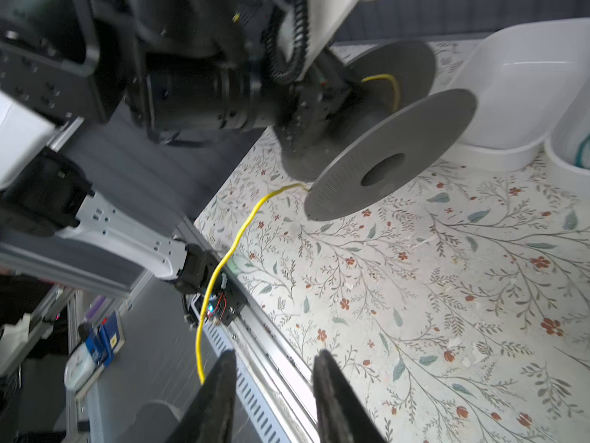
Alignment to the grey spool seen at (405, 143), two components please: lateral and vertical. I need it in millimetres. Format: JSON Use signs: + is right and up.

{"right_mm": 127, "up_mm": 40}

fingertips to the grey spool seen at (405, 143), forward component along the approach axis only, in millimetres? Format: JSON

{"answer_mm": 184}

